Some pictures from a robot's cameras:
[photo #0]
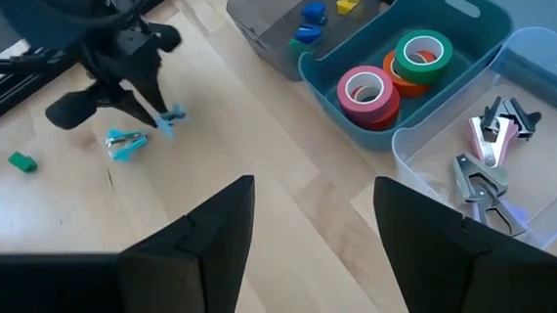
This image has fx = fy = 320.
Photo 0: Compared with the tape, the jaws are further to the left in the image.
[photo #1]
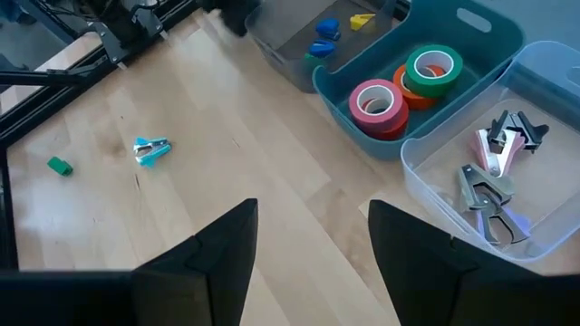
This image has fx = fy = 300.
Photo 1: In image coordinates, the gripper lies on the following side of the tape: left.
